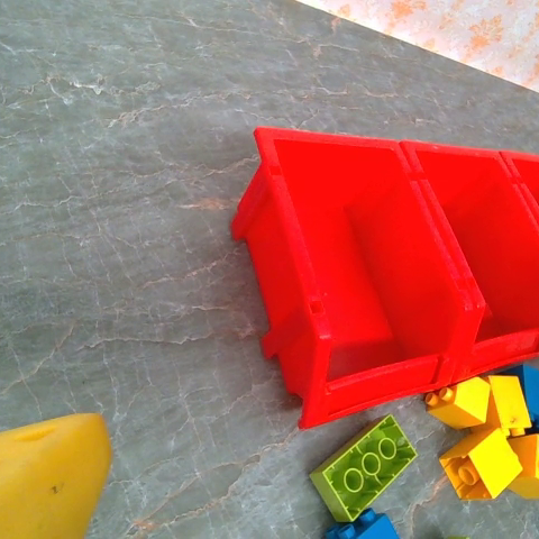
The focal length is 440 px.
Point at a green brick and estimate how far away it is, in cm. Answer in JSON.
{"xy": [363, 468], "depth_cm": 26.3}
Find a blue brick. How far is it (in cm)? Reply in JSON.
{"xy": [371, 519], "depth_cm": 24.8}
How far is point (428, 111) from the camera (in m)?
0.532
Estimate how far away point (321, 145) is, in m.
0.301
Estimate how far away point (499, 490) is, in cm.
28.8
